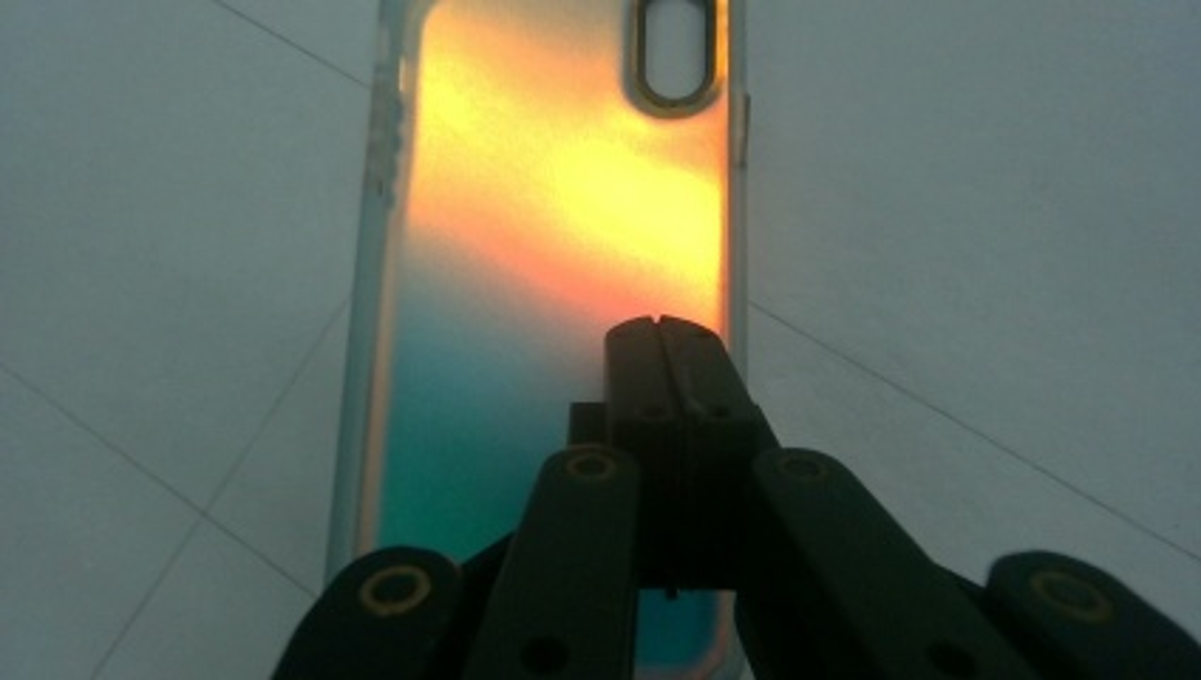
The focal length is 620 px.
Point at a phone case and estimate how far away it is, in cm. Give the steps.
Pixel: (553, 228)
Edge pixels: (355, 284), (743, 288)
Apparent span = √((743 − 355)² + (288 − 284)²) = 388 px
Physical span ≈ 7.9 cm
Depth = focal length × physical span / apparent span = 620 × 7.9 / 388 = 12.6 cm
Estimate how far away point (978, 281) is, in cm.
11.8
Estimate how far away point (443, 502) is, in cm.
12.0
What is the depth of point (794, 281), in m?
0.121
